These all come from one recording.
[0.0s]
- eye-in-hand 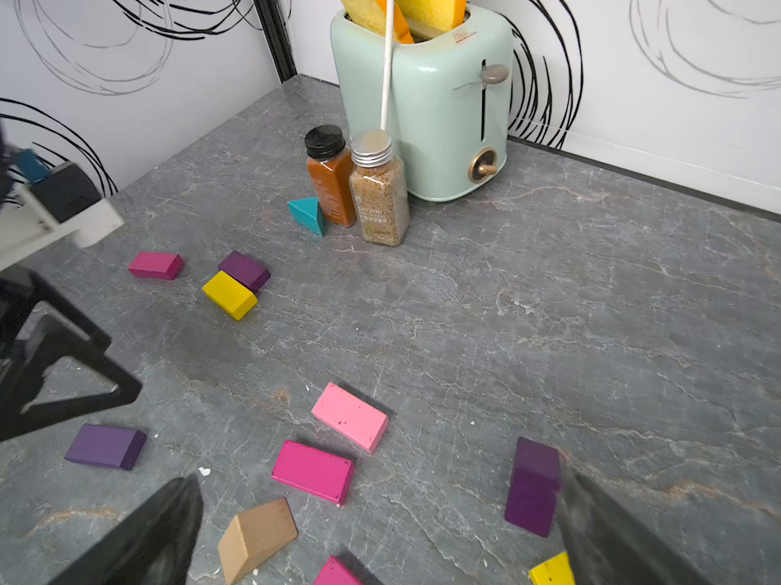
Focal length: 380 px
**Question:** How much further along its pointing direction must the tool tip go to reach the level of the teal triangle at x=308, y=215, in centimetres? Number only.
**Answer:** 37.5

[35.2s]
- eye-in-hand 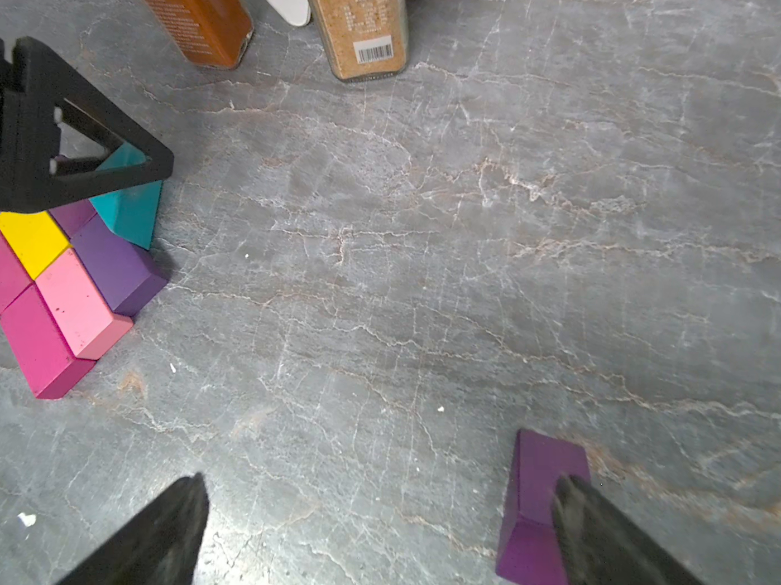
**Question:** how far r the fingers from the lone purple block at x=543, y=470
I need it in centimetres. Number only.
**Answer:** 9.5

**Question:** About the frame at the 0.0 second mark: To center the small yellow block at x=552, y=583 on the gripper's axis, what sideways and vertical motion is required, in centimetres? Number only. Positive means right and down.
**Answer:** [10.6, 17.1]

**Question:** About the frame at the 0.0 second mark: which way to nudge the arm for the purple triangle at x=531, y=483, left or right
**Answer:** right

